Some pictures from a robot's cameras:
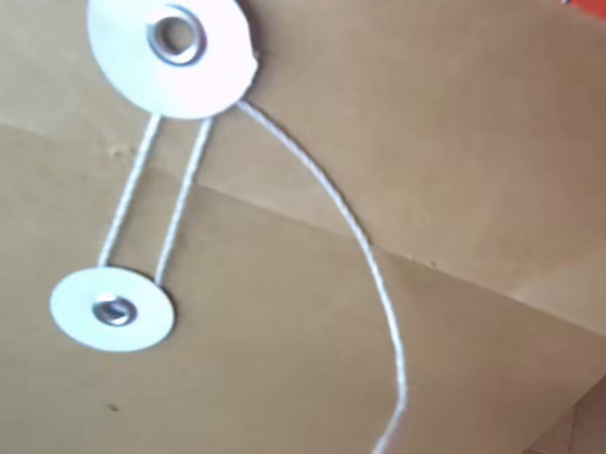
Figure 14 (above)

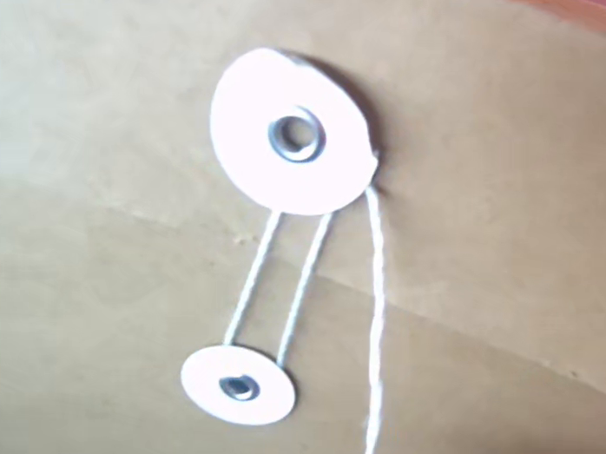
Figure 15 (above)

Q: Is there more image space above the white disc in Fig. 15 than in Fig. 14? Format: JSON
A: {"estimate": "no"}
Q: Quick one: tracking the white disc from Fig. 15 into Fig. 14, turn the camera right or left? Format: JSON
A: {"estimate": "left"}
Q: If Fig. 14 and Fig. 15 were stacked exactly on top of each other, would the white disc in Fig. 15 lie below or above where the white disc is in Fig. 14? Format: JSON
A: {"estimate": "above"}
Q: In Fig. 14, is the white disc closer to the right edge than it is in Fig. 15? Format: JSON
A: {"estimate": "no"}
